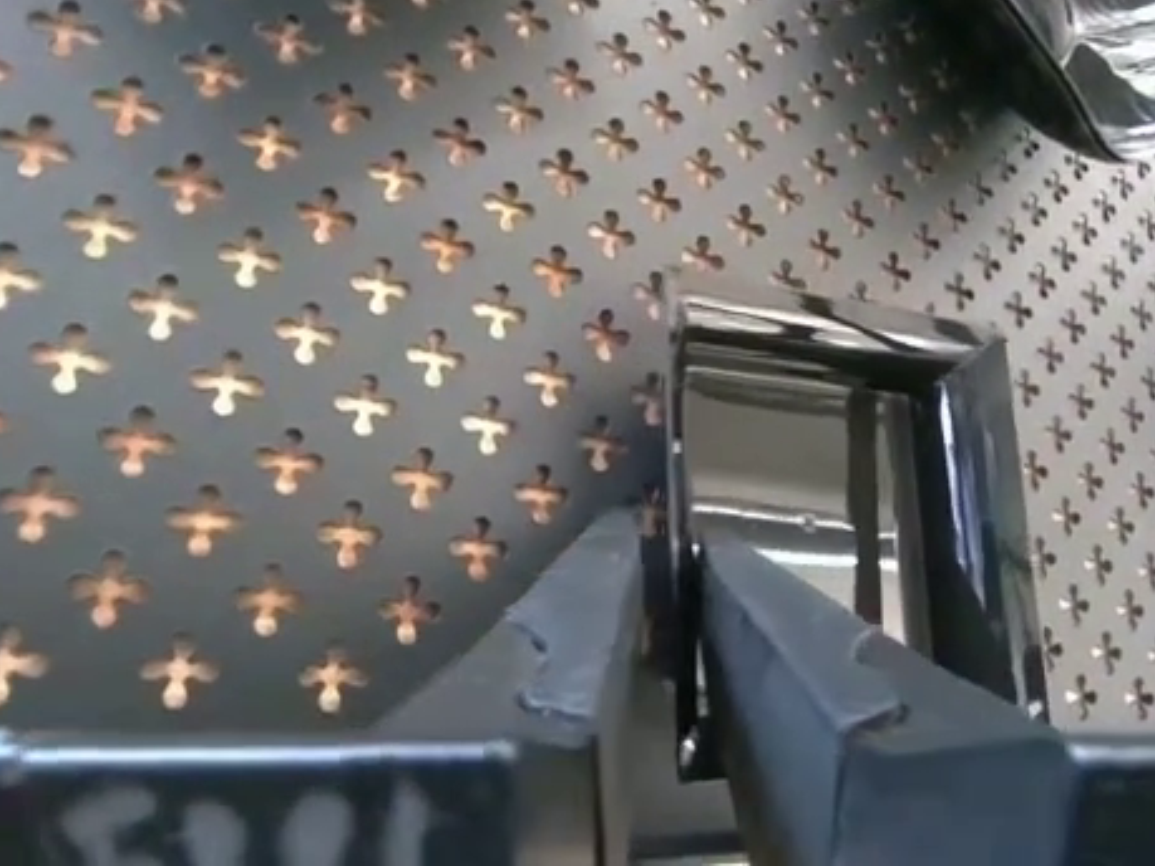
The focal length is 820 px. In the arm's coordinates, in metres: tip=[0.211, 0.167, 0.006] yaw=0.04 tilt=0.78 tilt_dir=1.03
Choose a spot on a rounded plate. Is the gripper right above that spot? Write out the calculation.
Rounded plate: pixel (1108, 51)
Where the gripper would land: (649, 565)
Gap right in the image ~ 0.082 m
Gap up in the image ~ 0.095 m
Image right, in the arm's axes = (cos(yaw), sin(yaw)) = (cos(0.04), sin(0.04)) = (0.999, 0.040)
Image up, in the arm's axes = (-sin(yaw), cos(yaw)) = (-0.040, 0.999)
Move = gap right * image right + gap up * image up = 0.082 * (0.999, 0.040) + 0.095 * (-0.040, 0.999) = (0.078, 0.098) m
Goal = tip + move = (0.211, 0.167) + (0.078, 0.098) = (0.289, 0.265) m
Length of the move = sqrt(0.078**2 + 0.098**2) = 0.125 m
Lined up (within 0.02 m)? 0.125 >= 0.02, so no
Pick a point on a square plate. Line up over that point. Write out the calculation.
Square plate: pixel (834, 504)
Where the gripper would land: (649, 565)
Gap right in the image ~ 0.030 m
Gap up in the image ~ 0.010 m
Image right, in the arm's axes = (cos(yaw), sin(yaw)) = (cos(0.04), sin(0.04)) = (0.999, 0.040)
Image up, in the arm's axes = (-sin(yaw), cos(yaw)) = (-0.040, 0.999)
Move = gap right * image right + gap up * image up = 0.030 * (0.999, 0.040) + 0.010 * (-0.040, 0.999) = (0.030, 0.011) m
Goal = tip + move = (0.211, 0.167) + (0.030, 0.011) = (0.241, 0.178) m
Length of the move = sqrt(0.030**2 + 0.011**2) = 0.032 m
Lined up before moving (within 0.02 m)? 0.032 >= 0.02, so no
